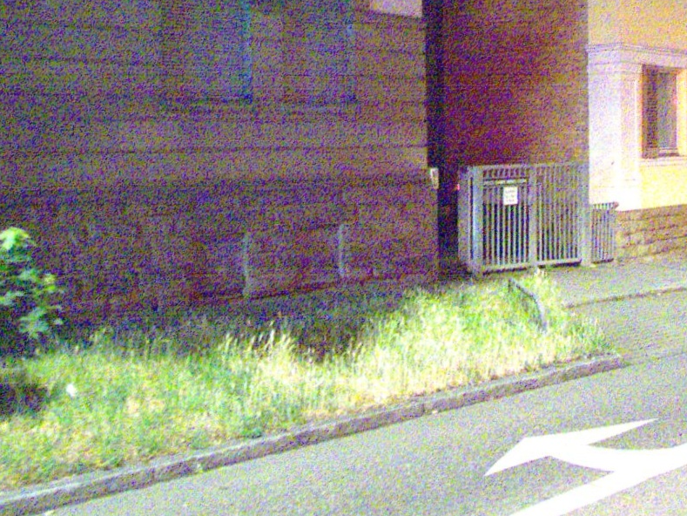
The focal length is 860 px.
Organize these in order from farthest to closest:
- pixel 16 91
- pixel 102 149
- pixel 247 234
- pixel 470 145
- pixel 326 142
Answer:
1. pixel 470 145
2. pixel 326 142
3. pixel 247 234
4. pixel 102 149
5. pixel 16 91

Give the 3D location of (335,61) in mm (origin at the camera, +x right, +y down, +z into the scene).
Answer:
(-101, -2266, 10222)

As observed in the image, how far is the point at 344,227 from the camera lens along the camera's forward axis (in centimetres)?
1028

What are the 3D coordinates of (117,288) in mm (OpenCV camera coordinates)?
(-2171, 269, 8285)

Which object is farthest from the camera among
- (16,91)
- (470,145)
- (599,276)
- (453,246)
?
(470,145)

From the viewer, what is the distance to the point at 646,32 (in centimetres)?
1463

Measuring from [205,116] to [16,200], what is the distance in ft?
7.16

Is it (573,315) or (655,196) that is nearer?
(573,315)

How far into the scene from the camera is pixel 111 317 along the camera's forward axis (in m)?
8.28

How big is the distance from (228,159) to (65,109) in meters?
1.90

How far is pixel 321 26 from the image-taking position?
10.0 m

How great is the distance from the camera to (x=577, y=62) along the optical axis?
586 inches

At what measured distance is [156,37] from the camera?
8387 millimetres

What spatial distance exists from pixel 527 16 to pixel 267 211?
27.1 feet

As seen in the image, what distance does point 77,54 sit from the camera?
25.8 ft

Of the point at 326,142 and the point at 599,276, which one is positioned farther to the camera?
the point at 599,276

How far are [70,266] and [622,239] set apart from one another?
9.74 m

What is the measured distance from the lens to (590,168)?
45.0 ft

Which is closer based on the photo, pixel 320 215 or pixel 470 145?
pixel 320 215

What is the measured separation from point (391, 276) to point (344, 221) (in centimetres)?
107

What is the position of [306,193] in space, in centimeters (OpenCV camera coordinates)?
(-42, -70, 977)

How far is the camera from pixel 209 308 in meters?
8.90

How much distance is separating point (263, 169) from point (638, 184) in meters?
7.90
